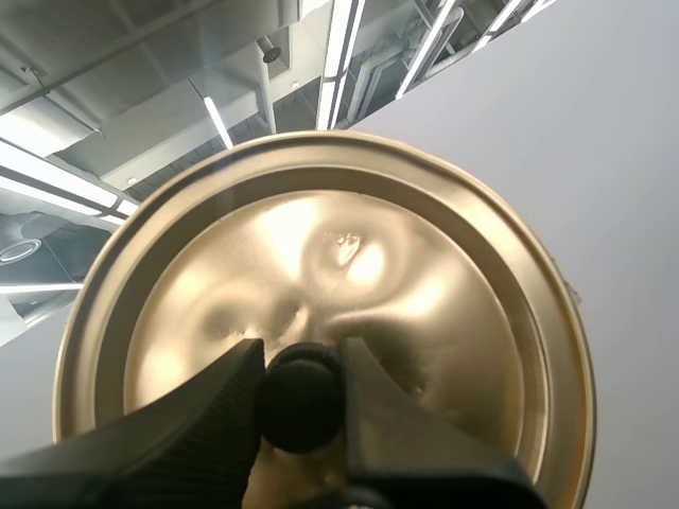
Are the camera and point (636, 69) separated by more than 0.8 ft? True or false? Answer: true
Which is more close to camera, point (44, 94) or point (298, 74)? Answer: point (44, 94)
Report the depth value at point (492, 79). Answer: 1.3 ft
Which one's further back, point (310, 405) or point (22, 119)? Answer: point (22, 119)
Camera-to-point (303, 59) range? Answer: 9.3 ft
